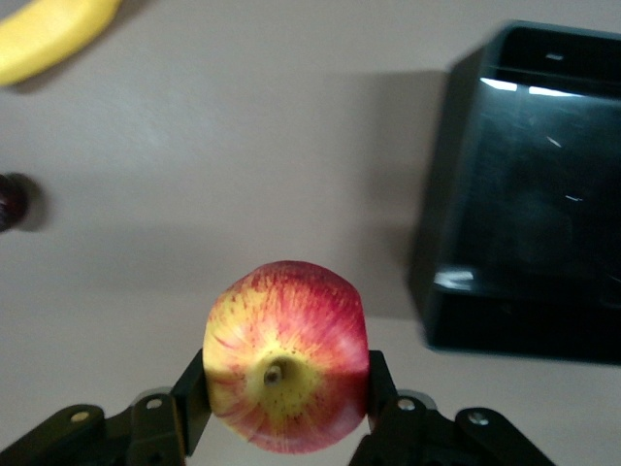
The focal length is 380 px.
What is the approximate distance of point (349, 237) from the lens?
0.398 m

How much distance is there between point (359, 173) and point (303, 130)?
71 mm

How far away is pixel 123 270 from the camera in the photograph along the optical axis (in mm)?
408

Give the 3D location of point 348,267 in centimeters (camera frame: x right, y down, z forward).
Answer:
(3.8, 3.3, 40.6)

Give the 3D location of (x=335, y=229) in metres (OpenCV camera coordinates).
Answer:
(0.023, -0.008, 0.397)

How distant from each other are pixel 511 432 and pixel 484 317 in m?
0.297

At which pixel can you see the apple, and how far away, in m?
(285, 368), 0.134 m

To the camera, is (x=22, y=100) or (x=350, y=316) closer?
(x=350, y=316)

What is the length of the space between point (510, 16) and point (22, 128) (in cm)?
48.6

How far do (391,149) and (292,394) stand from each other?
0.295 meters

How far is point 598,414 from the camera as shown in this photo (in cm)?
44.7

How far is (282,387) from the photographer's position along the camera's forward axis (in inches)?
5.29

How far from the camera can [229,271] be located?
40.8 cm

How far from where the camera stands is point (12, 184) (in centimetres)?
36.4

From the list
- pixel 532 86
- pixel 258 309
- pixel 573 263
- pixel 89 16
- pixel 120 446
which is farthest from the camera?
pixel 573 263

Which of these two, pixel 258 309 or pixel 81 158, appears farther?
pixel 81 158

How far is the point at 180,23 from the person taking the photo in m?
0.351

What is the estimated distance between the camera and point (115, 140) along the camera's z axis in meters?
0.376
